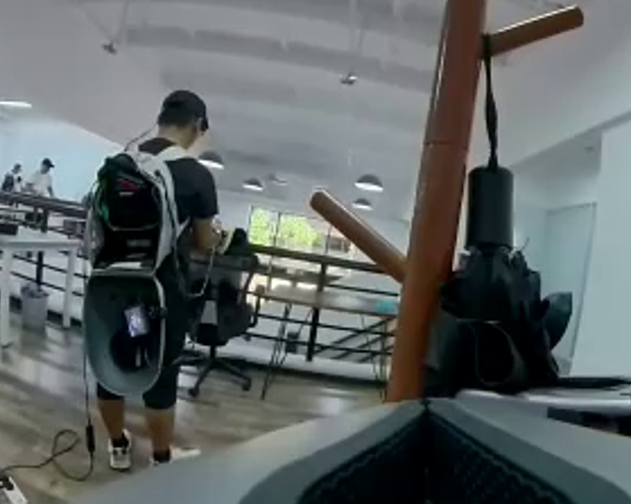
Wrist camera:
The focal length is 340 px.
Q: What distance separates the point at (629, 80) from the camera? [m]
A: Approx. 1.21 m.
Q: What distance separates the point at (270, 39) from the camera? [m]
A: Approx. 3.63 m.
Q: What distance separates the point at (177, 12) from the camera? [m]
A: Approx. 3.32 m.
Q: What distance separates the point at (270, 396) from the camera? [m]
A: Approx. 2.38 m.
